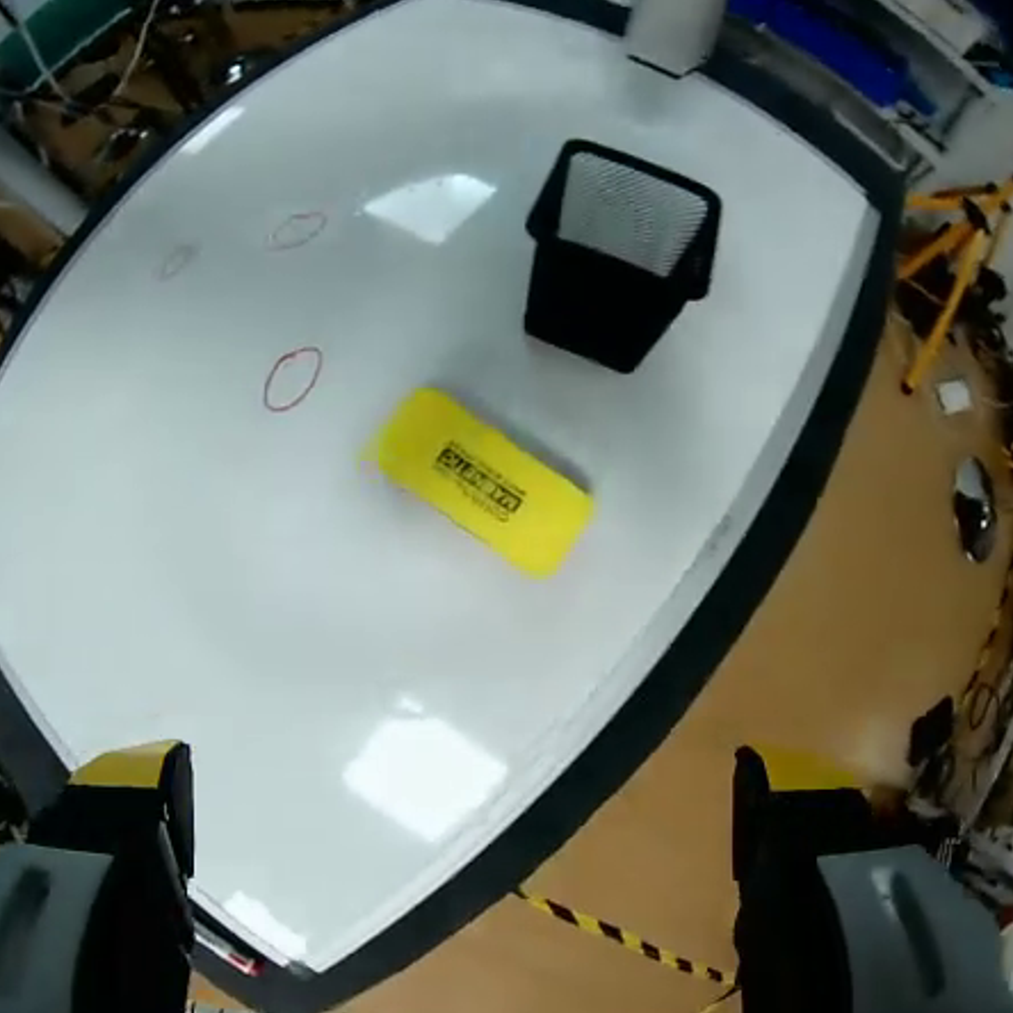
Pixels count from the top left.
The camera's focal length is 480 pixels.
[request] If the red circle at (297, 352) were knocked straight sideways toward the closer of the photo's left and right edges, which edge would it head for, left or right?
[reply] Left.
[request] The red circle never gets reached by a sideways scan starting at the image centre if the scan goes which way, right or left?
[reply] Right.
